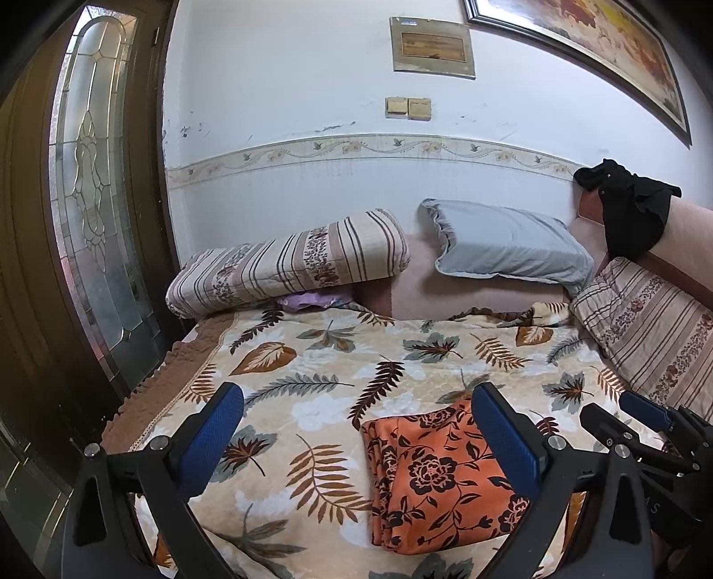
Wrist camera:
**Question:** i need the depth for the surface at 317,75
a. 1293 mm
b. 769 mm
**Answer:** b.

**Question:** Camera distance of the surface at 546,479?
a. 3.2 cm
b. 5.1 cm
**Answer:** b.

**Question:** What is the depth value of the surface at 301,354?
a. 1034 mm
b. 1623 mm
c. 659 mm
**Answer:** c.

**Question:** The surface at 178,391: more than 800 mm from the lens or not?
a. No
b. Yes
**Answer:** a.

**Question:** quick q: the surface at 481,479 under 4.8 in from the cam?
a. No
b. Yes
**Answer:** a.

